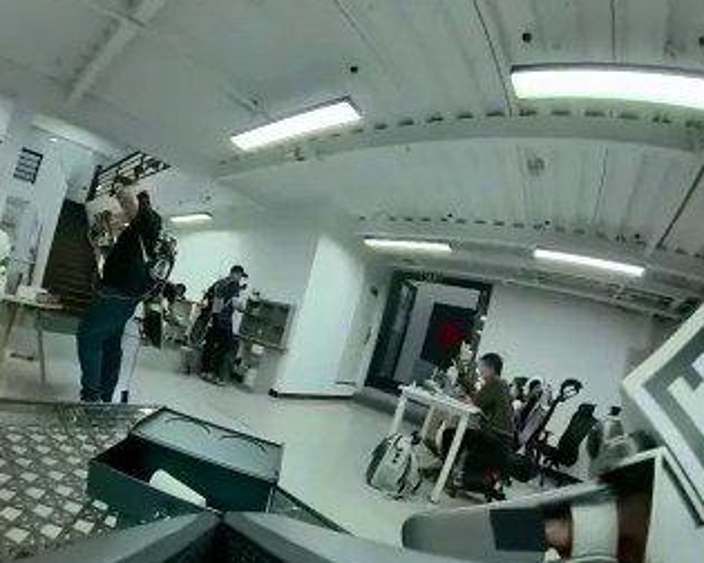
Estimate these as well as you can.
The box at x=191, y=461 appears at a camera distance of 0.40 meters.
The spot at pixel x=454, y=499 is at a depth of 2.52 meters.
The camera is separated from the spot at pixel x=191, y=371 by 4.17 meters.
The distance from the camera to the spot at pixel x=423, y=115 is 2.85 meters.
The spot at pixel x=238, y=186 appears at a camera distance of 4.52 meters.
Between the box at x=191, y=461 and the spot at pixel x=298, y=454, the distance is 2.36 meters.
Looking at the spot at pixel x=479, y=249 and the spot at pixel x=298, y=454, the one further back is the spot at pixel x=479, y=249.
The vector from the spot at pixel x=284, y=260 to the spot at pixel x=238, y=186 has a length of 1.23 meters.
